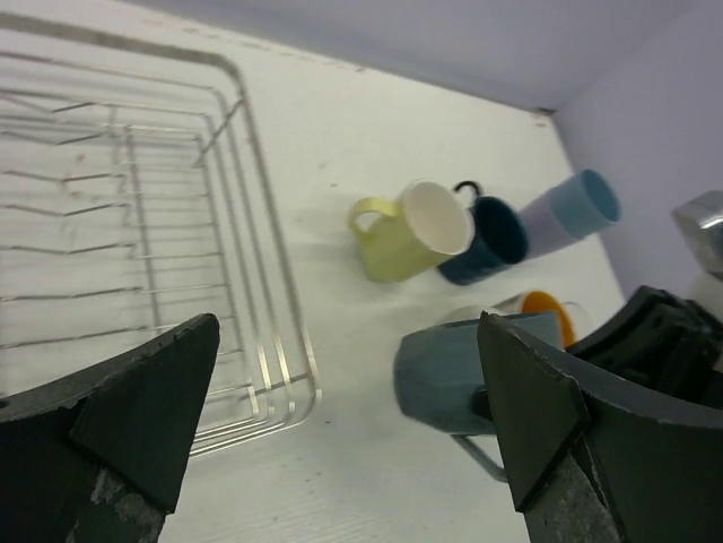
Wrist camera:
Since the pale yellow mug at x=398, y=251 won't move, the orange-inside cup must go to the left in the image to meet it.
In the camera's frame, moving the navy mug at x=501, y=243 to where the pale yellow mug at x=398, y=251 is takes 14.0 cm to the left, 1.7 cm down and 13.0 cm back.
